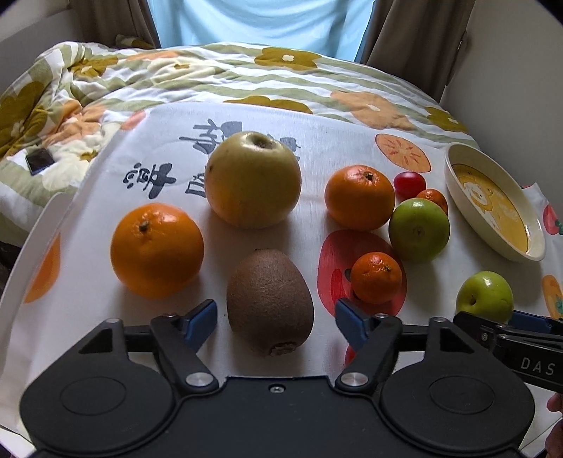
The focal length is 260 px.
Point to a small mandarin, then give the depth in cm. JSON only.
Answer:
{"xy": [376, 277], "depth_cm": 16.4}

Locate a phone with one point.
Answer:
(39, 160)

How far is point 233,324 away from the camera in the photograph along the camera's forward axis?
0.141 meters

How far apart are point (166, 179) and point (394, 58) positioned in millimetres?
1485

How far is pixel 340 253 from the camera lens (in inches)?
8.02

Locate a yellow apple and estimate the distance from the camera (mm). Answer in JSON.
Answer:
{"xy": [252, 180], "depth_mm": 169}

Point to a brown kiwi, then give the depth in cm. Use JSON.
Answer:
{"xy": [270, 301], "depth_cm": 13.5}

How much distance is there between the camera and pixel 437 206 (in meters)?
0.183

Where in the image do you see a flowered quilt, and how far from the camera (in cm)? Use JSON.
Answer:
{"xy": [176, 78], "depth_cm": 74.3}

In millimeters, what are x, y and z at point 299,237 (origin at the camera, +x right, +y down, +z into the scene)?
(17, -6, 207)

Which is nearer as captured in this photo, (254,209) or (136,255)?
(136,255)

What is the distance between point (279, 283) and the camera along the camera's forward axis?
0.462ft

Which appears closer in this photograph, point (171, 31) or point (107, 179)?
point (107, 179)

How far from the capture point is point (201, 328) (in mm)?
118

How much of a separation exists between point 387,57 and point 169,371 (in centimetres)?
159.5

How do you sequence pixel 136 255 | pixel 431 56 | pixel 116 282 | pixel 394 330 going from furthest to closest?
pixel 431 56
pixel 116 282
pixel 136 255
pixel 394 330

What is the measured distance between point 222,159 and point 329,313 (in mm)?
128

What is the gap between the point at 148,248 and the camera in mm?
133

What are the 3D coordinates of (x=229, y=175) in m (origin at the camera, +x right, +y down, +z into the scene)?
(-0.032, -0.046, 0.168)

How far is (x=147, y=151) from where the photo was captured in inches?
9.56

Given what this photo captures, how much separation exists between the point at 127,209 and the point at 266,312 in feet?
0.512

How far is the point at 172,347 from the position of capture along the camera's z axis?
7.7 centimetres
